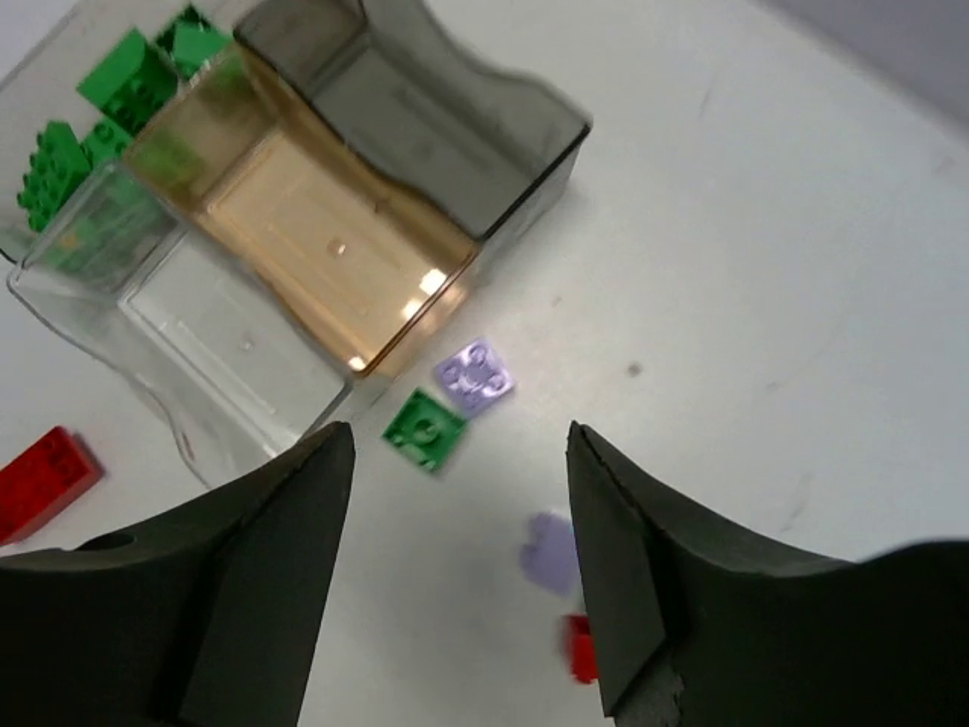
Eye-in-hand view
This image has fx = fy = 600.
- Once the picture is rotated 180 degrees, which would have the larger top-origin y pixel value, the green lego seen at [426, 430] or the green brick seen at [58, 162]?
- The green brick
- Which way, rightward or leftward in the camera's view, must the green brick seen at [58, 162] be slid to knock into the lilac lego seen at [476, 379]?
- Rightward
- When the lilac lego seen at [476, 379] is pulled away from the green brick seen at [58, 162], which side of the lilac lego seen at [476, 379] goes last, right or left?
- Left
